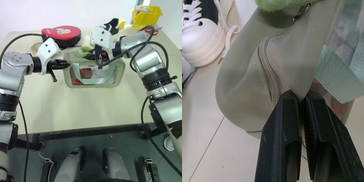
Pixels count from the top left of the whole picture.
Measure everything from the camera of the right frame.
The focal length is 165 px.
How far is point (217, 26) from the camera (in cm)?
35.8
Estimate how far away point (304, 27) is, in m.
0.095
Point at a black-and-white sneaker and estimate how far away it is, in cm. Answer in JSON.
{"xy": [202, 25], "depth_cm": 33.6}
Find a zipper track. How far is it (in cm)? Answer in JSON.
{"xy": [268, 72], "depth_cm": 10.2}
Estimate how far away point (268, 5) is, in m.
0.108
